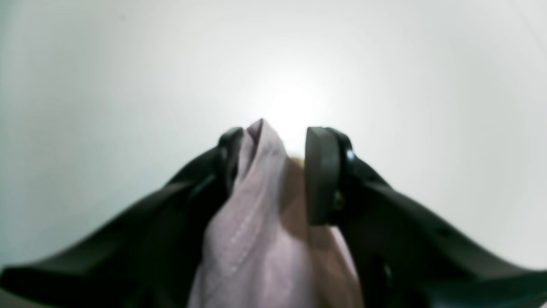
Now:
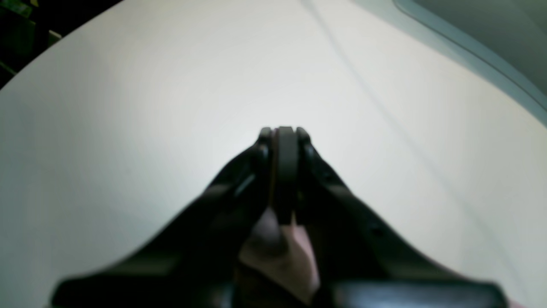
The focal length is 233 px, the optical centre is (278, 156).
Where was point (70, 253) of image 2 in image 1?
[56, 125]
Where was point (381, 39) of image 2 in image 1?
out of view
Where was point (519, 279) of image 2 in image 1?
out of view
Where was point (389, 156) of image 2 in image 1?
[499, 18]
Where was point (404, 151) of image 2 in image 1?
[520, 13]
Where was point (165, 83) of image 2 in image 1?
out of view
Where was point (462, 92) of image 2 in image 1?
out of view
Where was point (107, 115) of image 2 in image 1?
out of view
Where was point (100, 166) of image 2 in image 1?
[83, 14]
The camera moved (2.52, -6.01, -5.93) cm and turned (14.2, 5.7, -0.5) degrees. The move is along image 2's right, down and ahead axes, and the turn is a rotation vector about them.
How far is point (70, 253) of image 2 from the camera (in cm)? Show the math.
Match in image 1: (56, 125)
Lens distortion: small
Corrected for the turn = (56, 125) rotated by (-14.2, -5.7, 0.5) degrees = (8, 181)
Parallax in y = 181 - 253 = -72 px
Pixels from centre = 181 - 156 = 25 px
Depth = (focal length × move down - pixels from centre × move ahead) / parallax = (233 × (-6.01) - 25 × (-5.93)) / (-72) = (-1400.33 - (-148.25)) / (-72) = -1252.08 / (-72) = 17.4 cm
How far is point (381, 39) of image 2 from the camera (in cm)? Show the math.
Match in image 1: out of view, so can't triangulate
Estimated depth ≈ 39.6 cm
